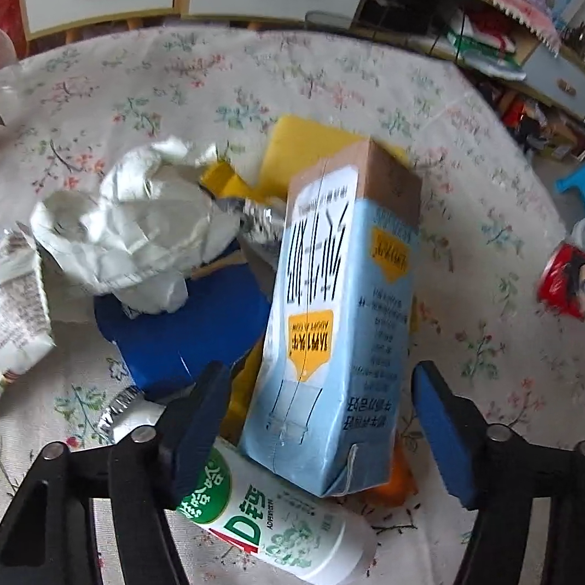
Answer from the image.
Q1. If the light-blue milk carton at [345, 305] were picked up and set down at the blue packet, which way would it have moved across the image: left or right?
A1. left

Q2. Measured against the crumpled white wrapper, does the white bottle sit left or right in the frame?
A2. right

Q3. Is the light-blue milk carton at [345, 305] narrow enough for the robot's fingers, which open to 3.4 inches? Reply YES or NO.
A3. YES.

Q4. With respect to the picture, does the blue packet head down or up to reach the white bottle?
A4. down

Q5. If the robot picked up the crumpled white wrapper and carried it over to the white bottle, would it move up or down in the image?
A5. down

